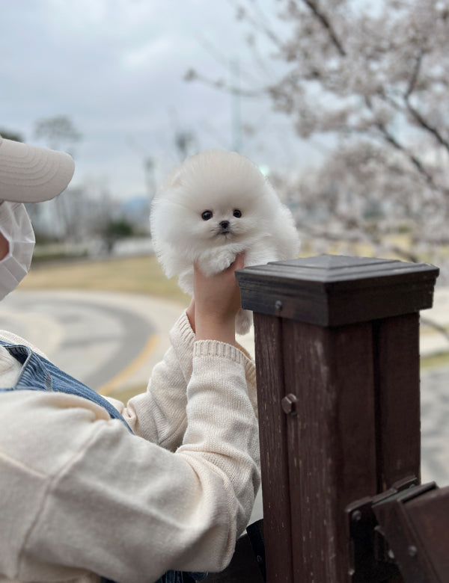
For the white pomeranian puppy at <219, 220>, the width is 19.3 centimetres.
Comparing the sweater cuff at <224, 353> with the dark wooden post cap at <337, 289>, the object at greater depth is the sweater cuff.
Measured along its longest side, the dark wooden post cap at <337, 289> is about 20.0 centimetres.
